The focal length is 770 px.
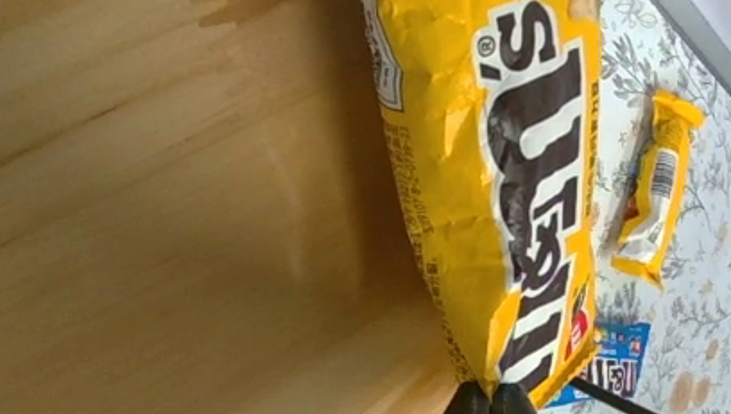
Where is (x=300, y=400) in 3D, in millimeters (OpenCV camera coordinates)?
(-11, 34, 137)

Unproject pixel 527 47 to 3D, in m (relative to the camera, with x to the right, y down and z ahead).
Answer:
(0.025, -0.024, 0.119)

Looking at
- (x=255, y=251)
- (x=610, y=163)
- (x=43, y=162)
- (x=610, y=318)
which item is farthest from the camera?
(x=610, y=318)

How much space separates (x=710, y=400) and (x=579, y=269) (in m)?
0.596

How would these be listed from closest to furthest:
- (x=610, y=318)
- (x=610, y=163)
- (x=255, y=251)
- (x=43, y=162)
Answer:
(x=43, y=162) < (x=255, y=251) < (x=610, y=163) < (x=610, y=318)

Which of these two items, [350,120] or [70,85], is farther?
[350,120]

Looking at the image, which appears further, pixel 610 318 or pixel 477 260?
pixel 610 318

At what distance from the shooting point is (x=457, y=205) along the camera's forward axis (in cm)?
11.9

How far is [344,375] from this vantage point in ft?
0.467

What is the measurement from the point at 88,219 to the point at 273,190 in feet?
0.092

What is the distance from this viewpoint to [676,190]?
489mm

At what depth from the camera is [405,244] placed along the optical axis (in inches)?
5.76

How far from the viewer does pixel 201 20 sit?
0.116 metres

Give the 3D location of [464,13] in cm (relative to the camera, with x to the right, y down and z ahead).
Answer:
(1.5, -2.8, 11.3)

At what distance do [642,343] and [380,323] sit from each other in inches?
16.81

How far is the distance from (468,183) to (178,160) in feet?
0.138

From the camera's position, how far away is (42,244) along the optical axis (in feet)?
0.354

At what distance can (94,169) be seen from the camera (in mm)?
110

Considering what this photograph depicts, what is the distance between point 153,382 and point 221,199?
0.096ft

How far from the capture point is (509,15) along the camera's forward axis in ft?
0.383

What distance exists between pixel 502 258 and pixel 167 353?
2.10 inches

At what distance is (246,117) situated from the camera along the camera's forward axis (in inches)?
4.83

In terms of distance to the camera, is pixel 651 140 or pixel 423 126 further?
pixel 651 140
